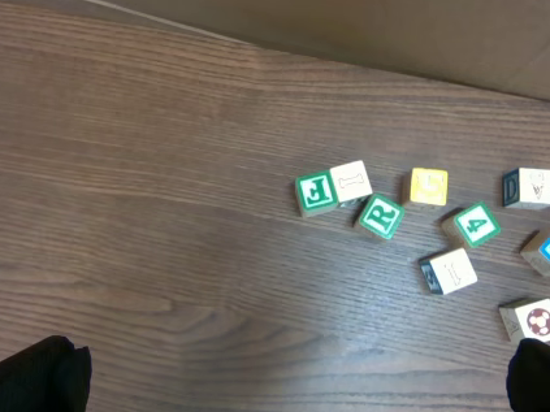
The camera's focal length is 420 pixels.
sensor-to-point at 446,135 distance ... 39.5 cm
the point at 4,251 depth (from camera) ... 38.4 cm
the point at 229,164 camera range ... 39.5 cm
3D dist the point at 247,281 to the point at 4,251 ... 22.3 cm
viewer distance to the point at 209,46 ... 42.1 cm
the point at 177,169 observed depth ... 39.5 cm
